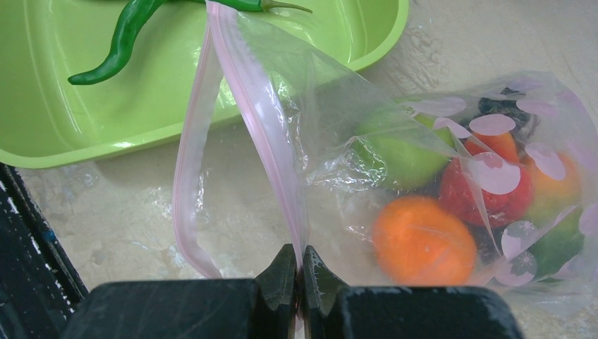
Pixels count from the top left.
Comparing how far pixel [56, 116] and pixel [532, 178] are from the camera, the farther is pixel [56, 116].
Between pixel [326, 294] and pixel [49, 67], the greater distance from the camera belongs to pixel [49, 67].
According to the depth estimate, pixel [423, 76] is 31.3 centimeters from the camera.
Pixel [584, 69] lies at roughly 31.5 centimeters from the camera.
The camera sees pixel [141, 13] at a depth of 28.2 centimeters.
